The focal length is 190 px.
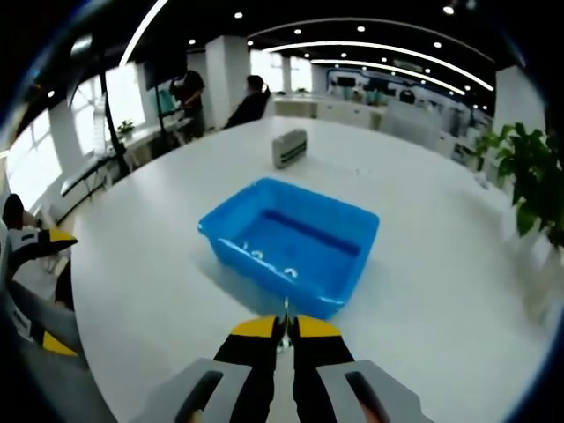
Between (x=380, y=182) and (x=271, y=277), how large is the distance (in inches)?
12.60

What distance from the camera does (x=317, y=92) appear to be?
5119 millimetres

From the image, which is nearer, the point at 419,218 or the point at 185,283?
the point at 185,283

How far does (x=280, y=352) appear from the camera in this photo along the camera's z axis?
0.453 ft

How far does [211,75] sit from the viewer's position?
106.57 inches

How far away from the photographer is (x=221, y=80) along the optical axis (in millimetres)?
2730

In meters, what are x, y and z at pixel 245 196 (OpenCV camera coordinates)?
(-0.051, -0.037, 0.239)

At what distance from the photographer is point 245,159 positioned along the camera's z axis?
0.45 metres

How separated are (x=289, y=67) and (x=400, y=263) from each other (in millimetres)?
6372

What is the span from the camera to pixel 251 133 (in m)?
0.68

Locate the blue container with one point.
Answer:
(265, 278)

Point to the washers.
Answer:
(290, 274)

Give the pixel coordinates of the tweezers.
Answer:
(285, 306)

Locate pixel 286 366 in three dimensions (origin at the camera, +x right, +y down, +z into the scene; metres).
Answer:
(0.002, 0.122, 0.128)

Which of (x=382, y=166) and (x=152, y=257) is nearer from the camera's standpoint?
(x=152, y=257)

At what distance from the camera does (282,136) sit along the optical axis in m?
0.38

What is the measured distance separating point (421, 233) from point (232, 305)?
0.947 feet

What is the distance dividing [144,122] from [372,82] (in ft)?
18.20

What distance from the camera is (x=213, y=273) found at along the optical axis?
0.20 m

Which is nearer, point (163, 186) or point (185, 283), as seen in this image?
point (185, 283)
